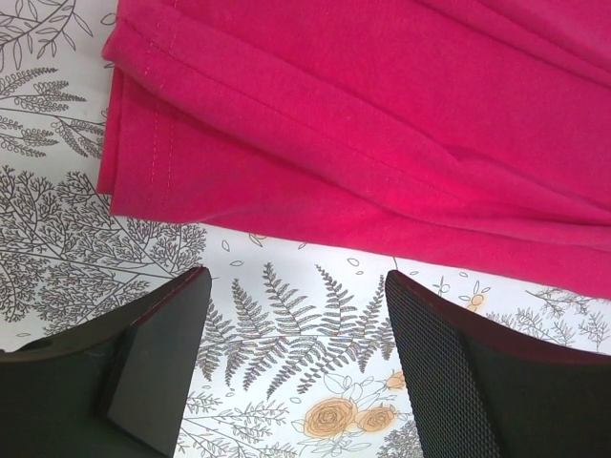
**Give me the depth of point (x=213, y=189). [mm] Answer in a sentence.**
The camera sees point (x=213, y=189) at a depth of 167 mm.

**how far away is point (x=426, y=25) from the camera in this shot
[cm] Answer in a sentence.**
Point (x=426, y=25) sits 17 cm from the camera.

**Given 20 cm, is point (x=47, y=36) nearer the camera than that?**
Yes.

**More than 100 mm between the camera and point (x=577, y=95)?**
Yes.

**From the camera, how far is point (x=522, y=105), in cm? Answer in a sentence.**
Point (x=522, y=105) has a depth from the camera of 20 cm.

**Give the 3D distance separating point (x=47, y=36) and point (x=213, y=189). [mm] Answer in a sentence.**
Between point (x=47, y=36) and point (x=213, y=189), the distance is 84 mm.

